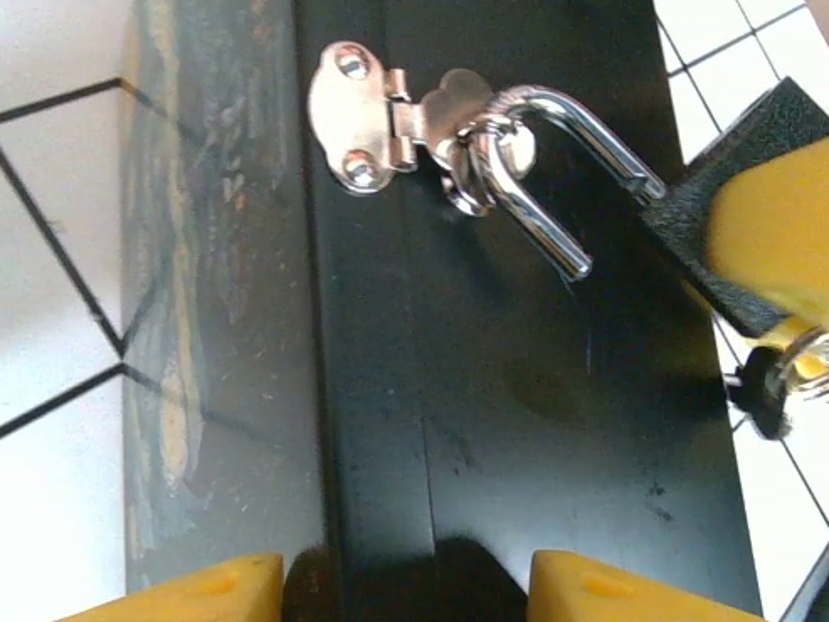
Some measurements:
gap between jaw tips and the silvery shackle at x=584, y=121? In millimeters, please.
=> about 78 millimeters
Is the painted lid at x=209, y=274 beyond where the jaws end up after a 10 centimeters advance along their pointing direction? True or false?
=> false
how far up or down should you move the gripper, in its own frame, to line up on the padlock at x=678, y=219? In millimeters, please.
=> 44 millimeters up
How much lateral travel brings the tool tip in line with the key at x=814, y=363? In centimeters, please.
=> 6.5 centimeters to the right
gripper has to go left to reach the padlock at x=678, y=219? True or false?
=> false
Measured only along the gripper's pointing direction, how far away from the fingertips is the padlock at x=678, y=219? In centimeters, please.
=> about 3.2 centimeters
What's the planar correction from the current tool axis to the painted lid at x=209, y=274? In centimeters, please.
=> 4.0 centimeters to the left, 2.5 centimeters up
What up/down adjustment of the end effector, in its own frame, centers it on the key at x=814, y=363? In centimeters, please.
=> 2.2 centimeters up
